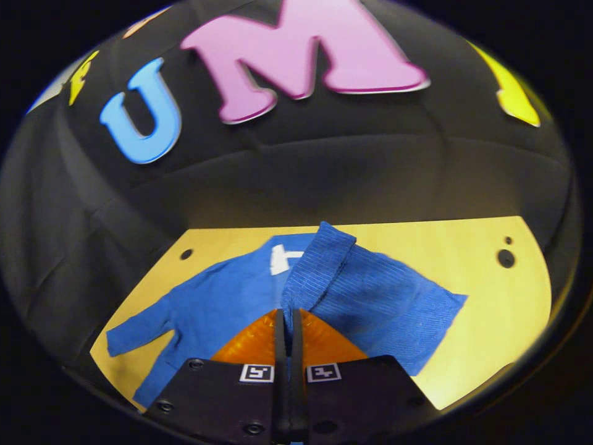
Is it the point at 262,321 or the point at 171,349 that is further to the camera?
the point at 171,349

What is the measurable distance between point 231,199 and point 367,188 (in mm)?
328

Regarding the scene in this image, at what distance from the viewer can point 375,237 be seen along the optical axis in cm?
39.1

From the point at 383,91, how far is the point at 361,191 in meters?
0.225

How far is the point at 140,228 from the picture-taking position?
0.665 metres

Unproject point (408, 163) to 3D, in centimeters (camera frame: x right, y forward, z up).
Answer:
(19.9, 29.4, 11.8)

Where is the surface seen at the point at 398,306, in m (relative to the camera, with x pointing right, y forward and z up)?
(0.107, 0.167, -0.096)

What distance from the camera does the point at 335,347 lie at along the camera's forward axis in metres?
0.076

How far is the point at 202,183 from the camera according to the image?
458 millimetres

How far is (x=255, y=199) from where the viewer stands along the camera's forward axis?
468 millimetres

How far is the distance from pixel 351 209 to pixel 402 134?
8.40 inches

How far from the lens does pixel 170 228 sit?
0.705 m

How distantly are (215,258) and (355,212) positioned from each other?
375 millimetres

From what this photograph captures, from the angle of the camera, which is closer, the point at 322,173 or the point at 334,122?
the point at 334,122

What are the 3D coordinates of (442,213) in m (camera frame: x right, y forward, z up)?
(0.323, 0.348, 0.025)

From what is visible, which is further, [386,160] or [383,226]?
[383,226]

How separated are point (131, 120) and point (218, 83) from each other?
29.2 cm

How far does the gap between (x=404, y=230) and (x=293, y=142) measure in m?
0.300

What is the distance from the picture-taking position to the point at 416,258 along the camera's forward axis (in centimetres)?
30.7

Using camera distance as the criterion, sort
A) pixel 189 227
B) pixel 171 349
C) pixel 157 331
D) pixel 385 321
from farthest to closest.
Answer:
1. pixel 189 227
2. pixel 157 331
3. pixel 171 349
4. pixel 385 321

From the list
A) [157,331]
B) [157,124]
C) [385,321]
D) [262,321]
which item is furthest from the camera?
[157,124]

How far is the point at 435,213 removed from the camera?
35.6 centimetres

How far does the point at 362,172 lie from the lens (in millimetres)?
339
